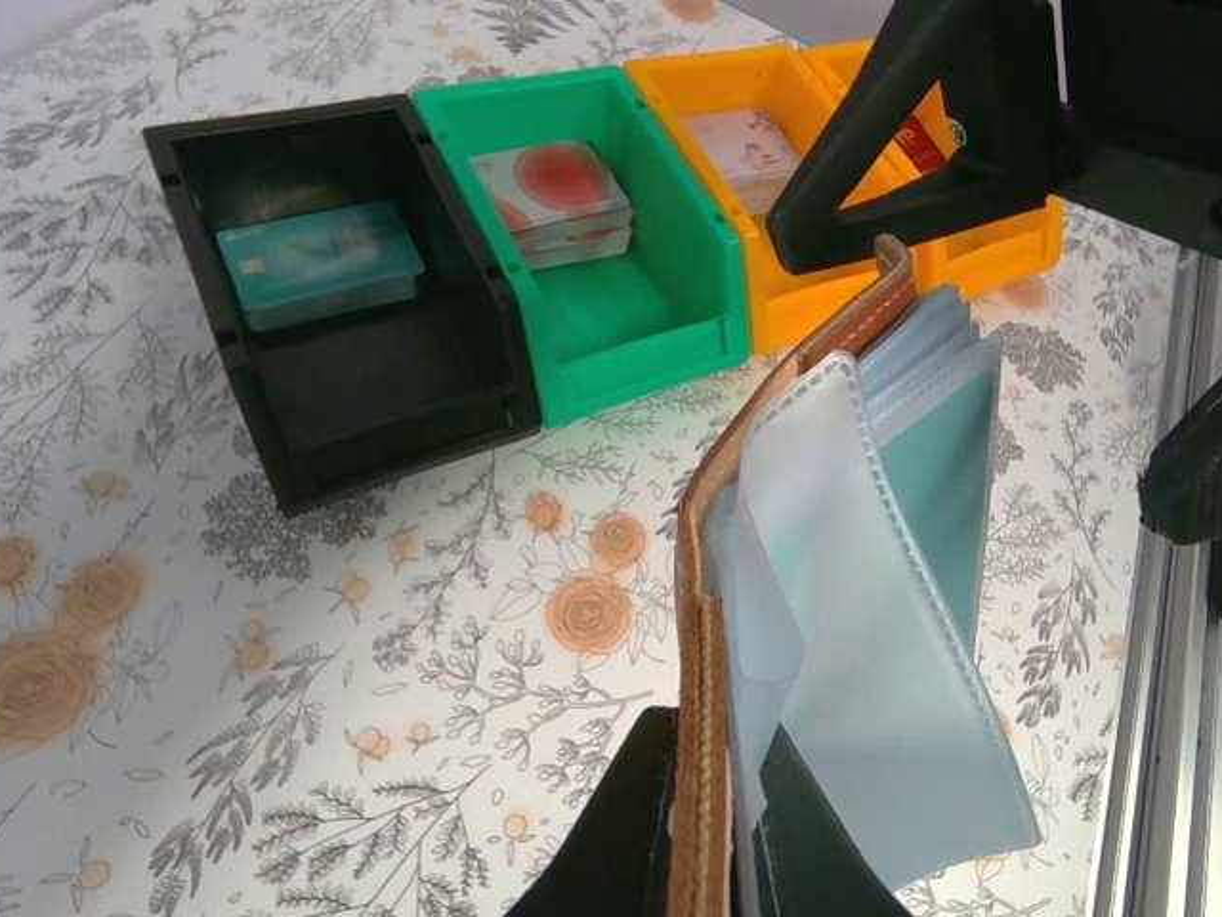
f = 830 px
Query: i want the teal card located at x=331, y=262 where the black bin located at x=380, y=390 is. how far left/right, up/down and forward/back in camera terms? Answer in mm. Positive means left and down and forward.
Result: [-29, 67, -9]
Query: Does the black bin located at x=380, y=390 come in wider than 300 mm?
Result: Nope.
